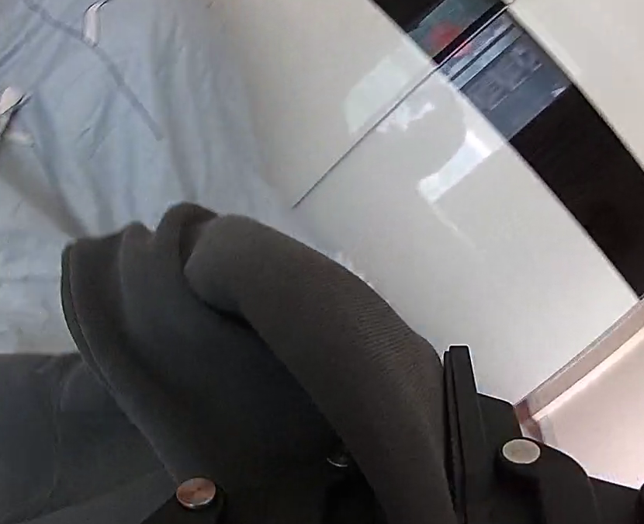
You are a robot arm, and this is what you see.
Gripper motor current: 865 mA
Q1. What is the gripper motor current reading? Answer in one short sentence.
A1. The gripper motor current is 865 mA.

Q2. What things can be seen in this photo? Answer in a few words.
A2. Dark grey fabric, pale blue sheet, glossy white panels, black gripper parts

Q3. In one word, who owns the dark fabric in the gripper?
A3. Unknown

Q4. Is the spot at (320, 147) located more distant from the camera compared to the spot at (520, 78)? Write 1 for yes and 0 for no.
A4. 1

Q5. Does the camera see the spot at (403, 290) from a shorter distance than the spot at (478, 36)? Write 1 for yes and 0 for no.
A5. 0

Q6. What's the distance to the garment near (271, 324) from the camera position?
A6. Roughly 0.09 meters

Q7. Could you work out the distance between the spot at (403, 290) and the spot at (501, 161)?
A7. Roughly 0.53 meters

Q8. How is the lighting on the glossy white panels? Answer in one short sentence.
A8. Bright light reflects off them, leaving shiny highlights.

